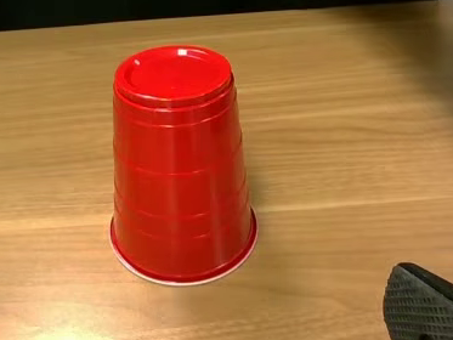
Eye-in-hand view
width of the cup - 0.071 metres
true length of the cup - 0.135 metres
